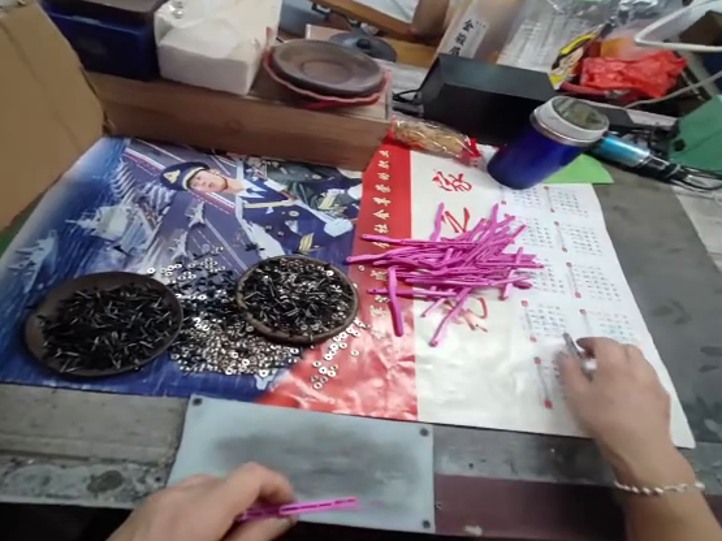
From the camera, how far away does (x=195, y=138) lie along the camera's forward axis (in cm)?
45.9

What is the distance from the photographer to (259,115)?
0.427m

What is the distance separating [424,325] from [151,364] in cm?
25.7

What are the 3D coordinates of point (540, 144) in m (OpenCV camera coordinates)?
(0.220, -0.209, 0.539)

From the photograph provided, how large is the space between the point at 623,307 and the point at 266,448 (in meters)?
0.447

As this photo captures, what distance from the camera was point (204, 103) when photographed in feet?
1.343

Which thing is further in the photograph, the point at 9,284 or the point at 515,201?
the point at 515,201

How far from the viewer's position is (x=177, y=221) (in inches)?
16.12

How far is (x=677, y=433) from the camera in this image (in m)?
0.435

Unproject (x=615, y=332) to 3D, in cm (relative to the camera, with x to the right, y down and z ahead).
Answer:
(27.8, 9.0, 49.3)

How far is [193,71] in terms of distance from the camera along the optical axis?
1.218 feet

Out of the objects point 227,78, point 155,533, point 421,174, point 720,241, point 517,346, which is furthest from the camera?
point 720,241

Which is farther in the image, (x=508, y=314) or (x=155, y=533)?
(x=508, y=314)

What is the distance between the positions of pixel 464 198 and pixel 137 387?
46.1cm

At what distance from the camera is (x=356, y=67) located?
44.3 centimetres

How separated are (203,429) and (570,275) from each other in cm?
45.7

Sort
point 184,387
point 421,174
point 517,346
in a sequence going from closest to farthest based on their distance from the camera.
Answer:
point 184,387, point 517,346, point 421,174

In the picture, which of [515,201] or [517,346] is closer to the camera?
[517,346]

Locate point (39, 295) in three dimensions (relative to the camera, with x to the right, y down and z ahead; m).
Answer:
(-0.278, 0.030, 0.324)

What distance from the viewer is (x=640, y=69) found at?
760 mm

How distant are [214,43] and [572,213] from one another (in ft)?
1.658

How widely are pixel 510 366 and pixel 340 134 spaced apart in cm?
36.7

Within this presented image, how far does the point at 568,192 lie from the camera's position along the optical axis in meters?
0.615
